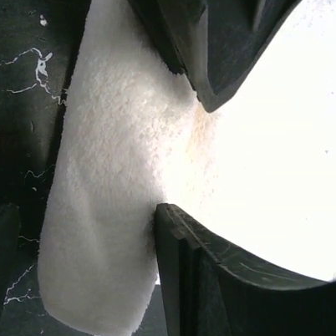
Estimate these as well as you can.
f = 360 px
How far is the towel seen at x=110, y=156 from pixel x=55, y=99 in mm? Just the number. 41
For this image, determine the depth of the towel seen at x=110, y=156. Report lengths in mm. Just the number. 147
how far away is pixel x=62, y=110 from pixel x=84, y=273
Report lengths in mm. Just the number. 74
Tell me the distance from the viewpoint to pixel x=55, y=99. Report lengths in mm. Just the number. 161
